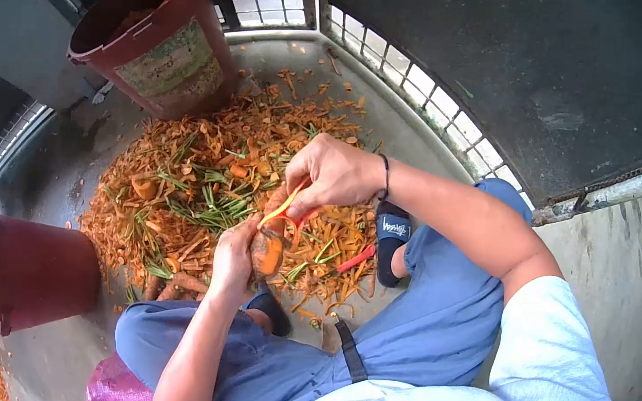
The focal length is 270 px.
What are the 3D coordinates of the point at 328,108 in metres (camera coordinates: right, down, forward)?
(0.028, -0.322, 0.910)

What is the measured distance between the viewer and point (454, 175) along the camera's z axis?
0.812 m

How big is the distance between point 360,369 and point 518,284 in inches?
9.93

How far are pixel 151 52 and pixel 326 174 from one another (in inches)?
21.95

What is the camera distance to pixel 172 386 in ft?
0.823

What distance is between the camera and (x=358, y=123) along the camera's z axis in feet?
2.940

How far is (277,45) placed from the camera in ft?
3.176

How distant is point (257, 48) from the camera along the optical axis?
3.178 feet

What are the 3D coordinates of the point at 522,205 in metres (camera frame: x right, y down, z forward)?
(0.318, 0.001, 0.339)

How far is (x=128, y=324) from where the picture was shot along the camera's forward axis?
1.024 ft

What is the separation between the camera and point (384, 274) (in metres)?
0.750

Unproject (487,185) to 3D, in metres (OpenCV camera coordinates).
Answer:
(0.253, -0.026, 0.354)

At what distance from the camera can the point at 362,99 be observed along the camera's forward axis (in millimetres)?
915

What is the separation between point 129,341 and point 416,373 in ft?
1.473

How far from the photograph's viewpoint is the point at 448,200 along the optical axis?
286 millimetres

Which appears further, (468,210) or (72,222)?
(72,222)

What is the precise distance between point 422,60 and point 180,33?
64.7 cm

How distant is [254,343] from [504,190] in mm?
492

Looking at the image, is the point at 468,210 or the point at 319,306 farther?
the point at 319,306

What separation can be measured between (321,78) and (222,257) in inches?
32.40
